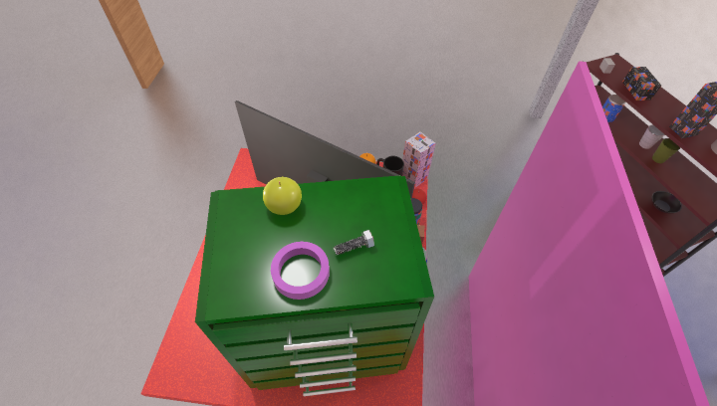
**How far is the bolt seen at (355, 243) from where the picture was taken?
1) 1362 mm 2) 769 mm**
2

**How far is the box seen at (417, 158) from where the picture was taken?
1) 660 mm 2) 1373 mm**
2

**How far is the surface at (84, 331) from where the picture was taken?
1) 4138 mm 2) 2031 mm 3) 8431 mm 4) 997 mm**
2

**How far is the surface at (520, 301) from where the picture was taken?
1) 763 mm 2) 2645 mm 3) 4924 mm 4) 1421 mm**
4

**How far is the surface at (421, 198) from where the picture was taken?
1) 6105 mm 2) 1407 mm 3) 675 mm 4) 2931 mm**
2

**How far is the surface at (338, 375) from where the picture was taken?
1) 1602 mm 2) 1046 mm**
2

